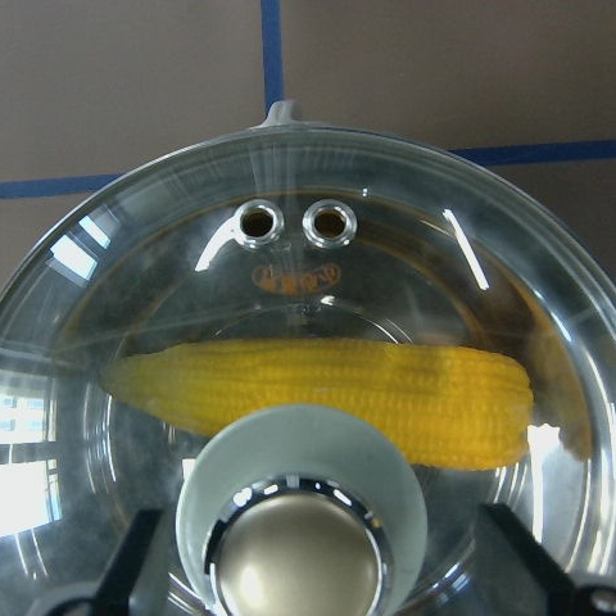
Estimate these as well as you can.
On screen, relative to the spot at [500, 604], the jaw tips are higher.
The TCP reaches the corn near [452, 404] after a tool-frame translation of 5.7 cm to the right, 1.5 cm up and 7.1 cm forward.
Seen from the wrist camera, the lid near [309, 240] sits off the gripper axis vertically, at 7.8 cm up.
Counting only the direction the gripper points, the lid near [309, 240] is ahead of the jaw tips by 7.2 cm.
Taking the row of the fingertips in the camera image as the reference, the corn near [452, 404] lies above it.
